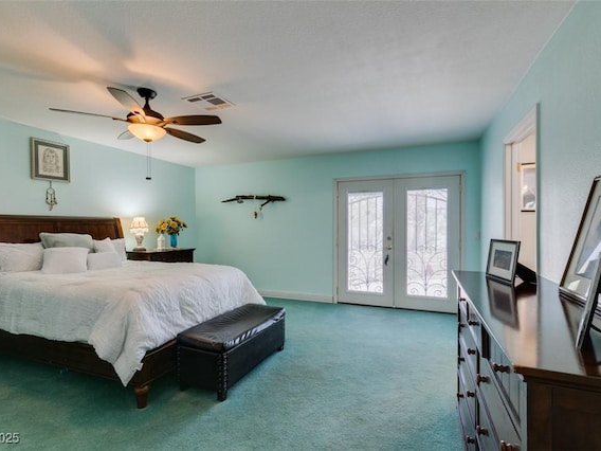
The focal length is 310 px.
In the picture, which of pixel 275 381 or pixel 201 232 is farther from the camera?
pixel 201 232

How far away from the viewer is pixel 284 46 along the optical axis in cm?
194

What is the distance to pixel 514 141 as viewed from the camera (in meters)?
2.73

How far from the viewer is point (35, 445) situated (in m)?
1.82

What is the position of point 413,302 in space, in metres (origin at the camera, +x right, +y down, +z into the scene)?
(1.68, 1.14, 4.58)

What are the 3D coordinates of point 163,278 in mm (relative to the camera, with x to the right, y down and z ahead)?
(-1184, 461, 2637)

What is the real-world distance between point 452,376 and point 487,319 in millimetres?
1928

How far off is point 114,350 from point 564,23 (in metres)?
3.44

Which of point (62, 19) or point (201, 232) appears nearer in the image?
point (62, 19)

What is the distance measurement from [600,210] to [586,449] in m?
0.96

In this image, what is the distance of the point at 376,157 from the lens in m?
4.74

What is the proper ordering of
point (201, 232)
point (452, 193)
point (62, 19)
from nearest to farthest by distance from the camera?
point (62, 19) → point (452, 193) → point (201, 232)

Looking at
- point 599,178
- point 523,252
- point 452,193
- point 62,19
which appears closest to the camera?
point 599,178

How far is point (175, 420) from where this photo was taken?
80.7 inches

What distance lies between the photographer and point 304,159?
5.19 m

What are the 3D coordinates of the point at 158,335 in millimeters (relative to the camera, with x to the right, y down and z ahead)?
(-1065, 819, 2284)

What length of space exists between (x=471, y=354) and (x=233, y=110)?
110 inches

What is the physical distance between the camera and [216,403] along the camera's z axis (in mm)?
2246

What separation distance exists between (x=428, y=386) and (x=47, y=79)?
12.6 ft

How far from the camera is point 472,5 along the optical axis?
1.60 meters

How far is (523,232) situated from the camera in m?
3.05

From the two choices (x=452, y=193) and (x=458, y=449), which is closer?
(x=458, y=449)

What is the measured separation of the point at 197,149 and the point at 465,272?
396cm
